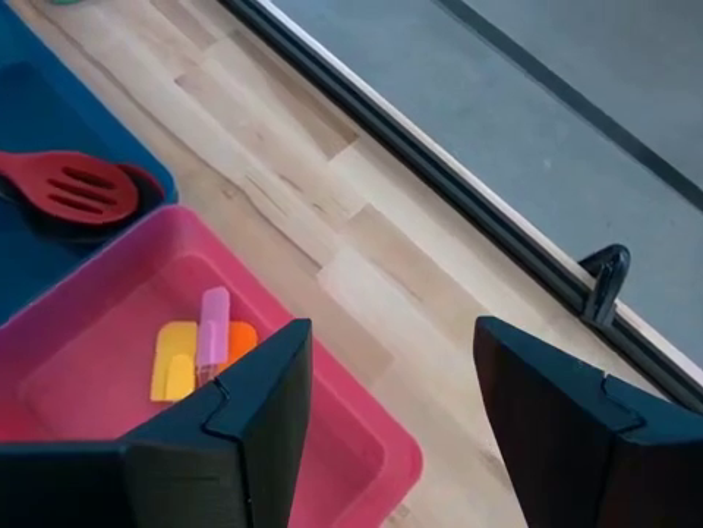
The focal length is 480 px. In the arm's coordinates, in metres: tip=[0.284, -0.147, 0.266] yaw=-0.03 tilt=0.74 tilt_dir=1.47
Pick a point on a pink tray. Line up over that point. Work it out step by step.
Pink tray: pixel (46, 382)
Where the gripper would land: (346, 416)
Error right in the image ≈ -0.223 m
Error up in the image ≈ 0.020 m
Image right, in the arm's axes = (cos(yaw), sin(yaw)) = (cos(-0.03), sin(-0.03)) = (1.000, -0.030)
Image up, in the arm's axes = (-sin(yaw), cos(yaw)) = (0.030, 1.000)
Move = error right × image right + error up × image up = -0.223 × (1.000, -0.030) + 0.020 × (0.030, 1.000) = (-0.222, 0.027) m
Goal = tip + move = (0.284, -0.147) + (-0.222, 0.027) = (0.062, -0.120) m
Distance to move = √((-0.222)² + 0.027²) = 0.224 m
Already lined up (within 0.02 m)? 0.224 ≥ 0.02, so no
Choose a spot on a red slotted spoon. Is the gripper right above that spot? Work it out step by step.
Red slotted spoon: pixel (75, 185)
Where the gripper would land: (346, 416)
Error right in the image ≈ -0.215 m
Error up in the image ≈ 0.165 m
Image right, in the arm's axes = (cos(yaw), sin(yaw)) = (cos(-0.03), sin(-0.03)) = (1.000, -0.030)
Image up, in the arm's axes = (-sin(yaw), cos(yaw)) = (0.030, 1.000)
Move = error right × image right + error up × image up = -0.215 × (1.000, -0.030) + 0.165 × (0.030, 1.000) = (-0.210, 0.171) m
Goal = tip + move = (0.284, -0.147) + (-0.210, 0.171) = (0.074, 0.024) m
Distance to move = √((-0.210)² + 0.171²) = 0.271 m
Lined up (within 0.02 m)? 0.271 ≥ 0.02, so no
